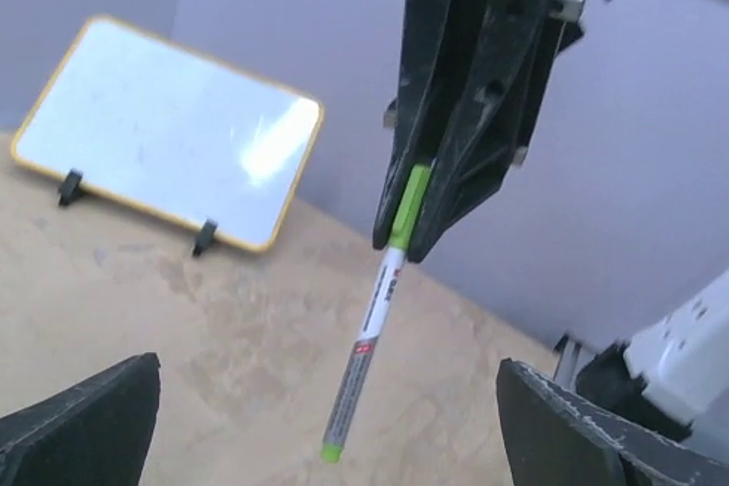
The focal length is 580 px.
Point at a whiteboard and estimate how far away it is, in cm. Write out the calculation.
Pixel: (173, 134)
Edge pixels: (48, 84), (296, 182)
Apparent span = √((296 − 48)² + (182 − 84)²) = 267 px
True span ≈ 29.8 cm
Depth = focal length × true span / apparent span = 580 × 29.8 / 267 = 64.7 cm
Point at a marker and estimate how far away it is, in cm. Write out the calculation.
Pixel: (394, 260)
Edge pixels: (327, 461), (424, 165)
Apparent span = √((424 − 327)² + (461 − 165)²) = 311 px
True span ≈ 14.0 cm
Depth = focal length × true span / apparent span = 580 × 14.0 / 311 = 26.1 cm
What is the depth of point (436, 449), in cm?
52.7
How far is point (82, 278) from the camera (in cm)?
53.5
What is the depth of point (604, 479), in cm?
8.4
